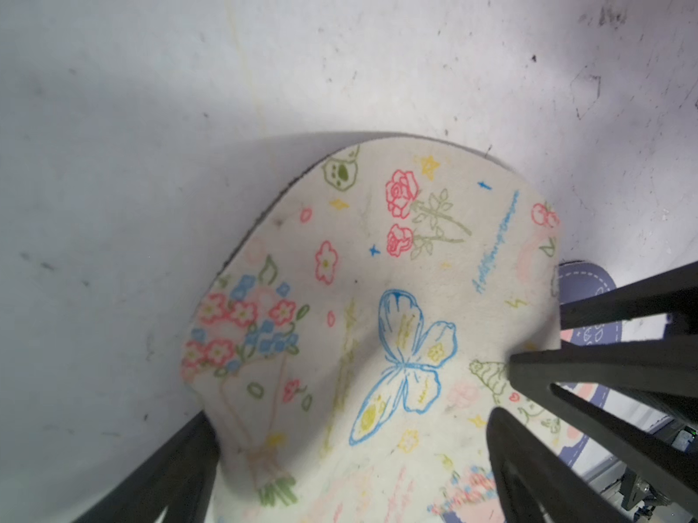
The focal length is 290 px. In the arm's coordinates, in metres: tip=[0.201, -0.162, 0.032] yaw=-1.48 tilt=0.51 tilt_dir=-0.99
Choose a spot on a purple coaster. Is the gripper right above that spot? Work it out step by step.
Purple coaster: pixel (586, 280)
Spot straight below the gripper: (353, 413)
Offset right in the picture ~ 0.158 m
Offset up in the picture ~ 0.019 m
Picture right, in the arm's axes = (cos(yaw), sin(yaw)) = (cos(-1.48), sin(-1.48)) = (0.091, -0.996)
Picture up, in the arm's axes = (-sin(yaw), cos(yaw)) = (0.996, 0.091)
Move = offset right * picture right + offset up * picture up = 0.158 * (0.091, -0.996) + 0.019 * (0.996, 0.091) = (0.033, -0.156) m
Goal = tip + move = (0.201, -0.162) + (0.033, -0.156) = (0.234, -0.318) m
Distance to move = sqrt(0.033**2 + (-0.156)**2) = 0.159 m
Lined up (within 0.02 m)? 0.159 >= 0.02, so no
